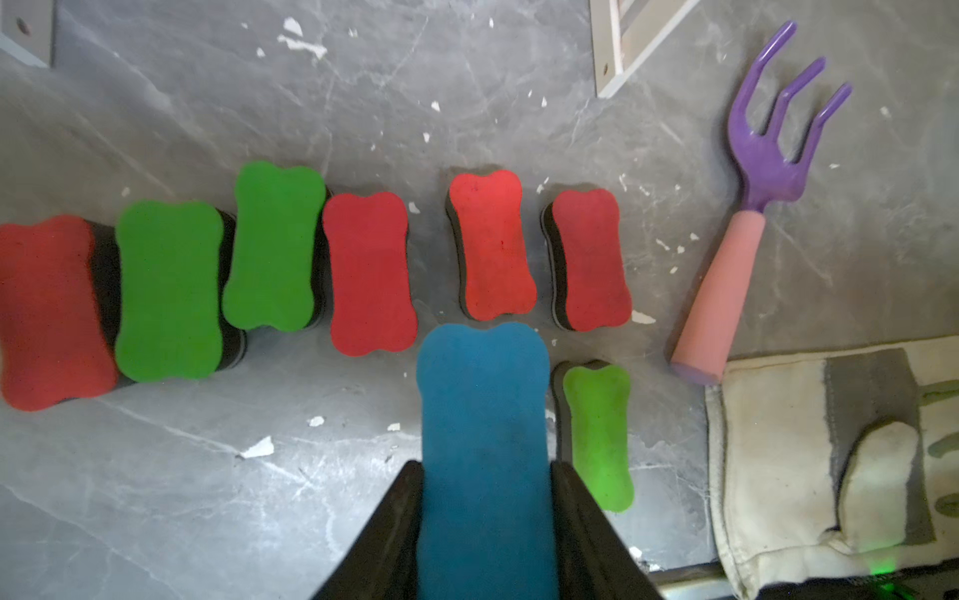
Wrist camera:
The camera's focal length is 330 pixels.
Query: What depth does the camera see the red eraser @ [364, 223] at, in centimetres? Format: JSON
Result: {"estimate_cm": 15.9}
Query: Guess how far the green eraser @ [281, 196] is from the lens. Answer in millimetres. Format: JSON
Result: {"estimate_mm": 155}
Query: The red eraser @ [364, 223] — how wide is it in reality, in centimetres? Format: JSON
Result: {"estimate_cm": 3.5}
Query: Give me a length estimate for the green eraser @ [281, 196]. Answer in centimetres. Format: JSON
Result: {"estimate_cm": 6.8}
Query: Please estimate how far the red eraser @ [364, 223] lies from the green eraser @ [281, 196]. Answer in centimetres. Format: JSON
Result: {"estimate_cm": 3.9}
